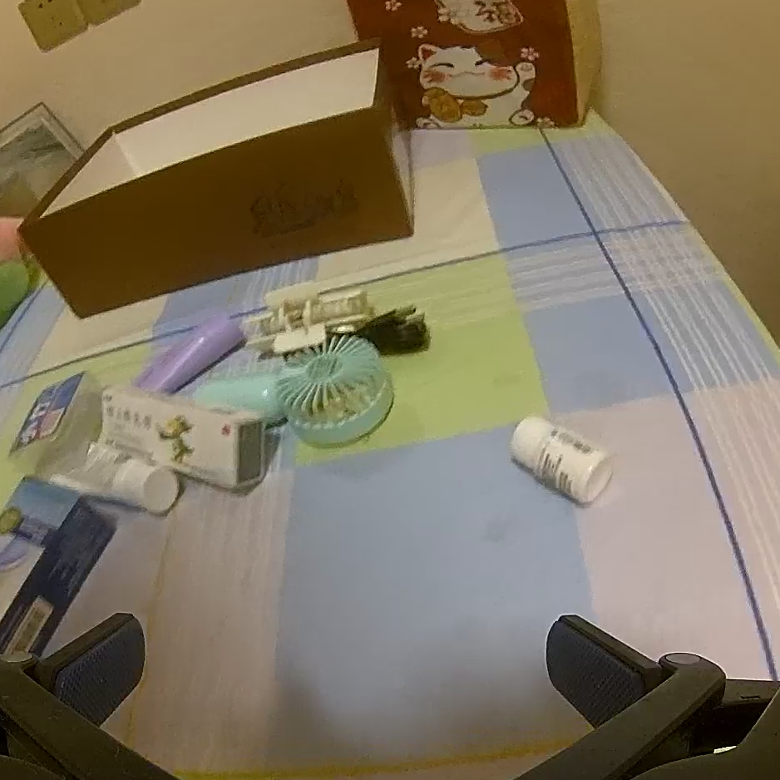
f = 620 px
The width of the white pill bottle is 2.9cm.
